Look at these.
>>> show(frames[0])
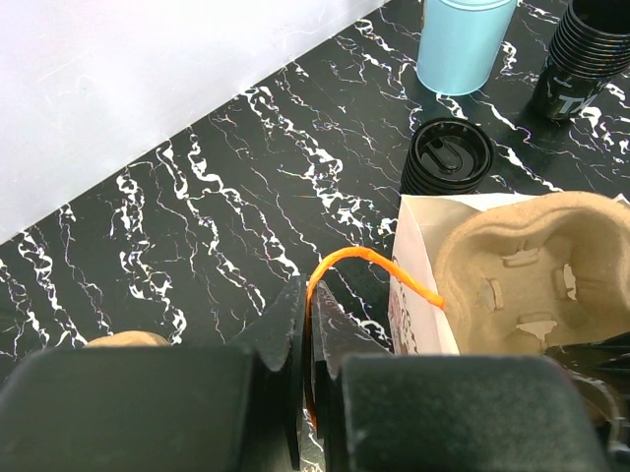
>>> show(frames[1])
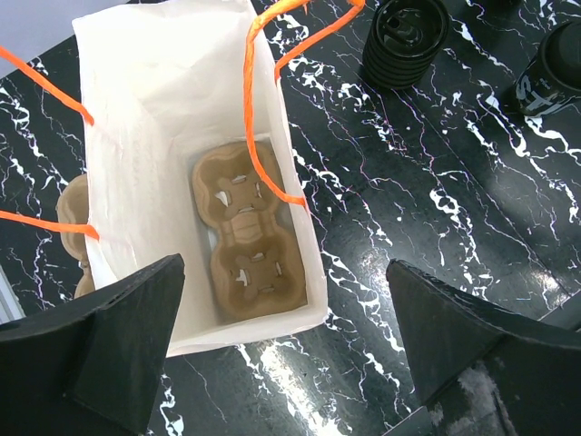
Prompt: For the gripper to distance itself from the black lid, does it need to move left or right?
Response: Left.

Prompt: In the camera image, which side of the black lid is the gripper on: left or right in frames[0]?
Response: Left.

